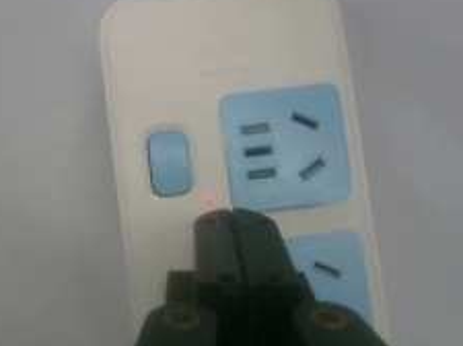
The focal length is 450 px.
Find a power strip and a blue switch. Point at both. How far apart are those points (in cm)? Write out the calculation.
Power strip: pixel (231, 97), depth ≈ 12.7 cm
Blue switch: pixel (167, 143), depth ≈ 12.6 cm
Difference in the image plane ≈ 2.2 cm
Depth difference = 12.7 - 12.6 = 0.1 cm
Total distance = sqrt(difference in the image plane^2 + depth difference^2) = sqrt(2.2^2 + 0.1^2) = 2.2 cm
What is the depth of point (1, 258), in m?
0.153
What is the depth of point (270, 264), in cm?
8.0
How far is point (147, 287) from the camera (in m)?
0.125
